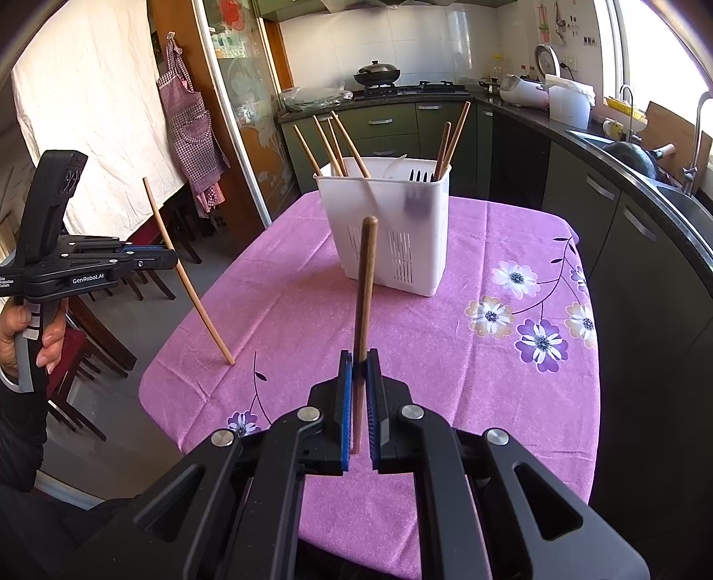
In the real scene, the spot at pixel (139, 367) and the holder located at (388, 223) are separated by 1.76 m, point to point.
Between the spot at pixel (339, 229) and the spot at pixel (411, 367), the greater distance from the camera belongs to the spot at pixel (339, 229).
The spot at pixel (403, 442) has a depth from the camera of 0.07 m.
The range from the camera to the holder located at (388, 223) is 0.28 m.
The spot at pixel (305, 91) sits 1.45 m from the camera.
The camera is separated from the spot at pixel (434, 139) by 1.53 m.
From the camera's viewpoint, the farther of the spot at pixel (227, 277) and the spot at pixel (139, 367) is the spot at pixel (139, 367).
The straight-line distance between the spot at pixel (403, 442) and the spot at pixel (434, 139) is 1.87 m.
